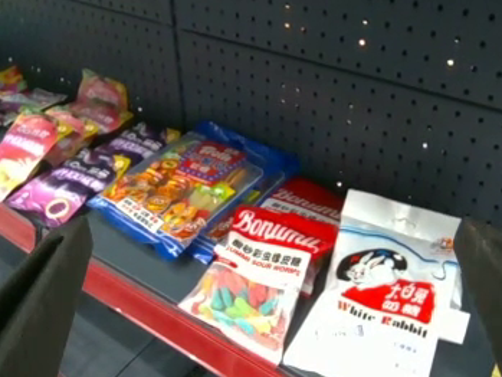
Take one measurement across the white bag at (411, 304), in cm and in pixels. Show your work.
Actual span ≈ 13.6 cm
Opposite edges: (328, 277), (466, 322)
Span in the image = √((466 − 328)² + (322 − 277)²) = 145 px
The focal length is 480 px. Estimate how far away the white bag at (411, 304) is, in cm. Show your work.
Distance from the camera = focal length × actual span ÷ span in the image = 480 × 13.6 ÷ 145 = 45.0 cm
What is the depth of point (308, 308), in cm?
49.6
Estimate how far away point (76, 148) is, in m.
0.735
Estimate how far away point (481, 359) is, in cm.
46.4
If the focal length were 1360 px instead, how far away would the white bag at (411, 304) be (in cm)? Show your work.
Distance from the camera = focal length × actual span ÷ span in the image = 1360 × 13.6 ÷ 145 = 127.6 cm
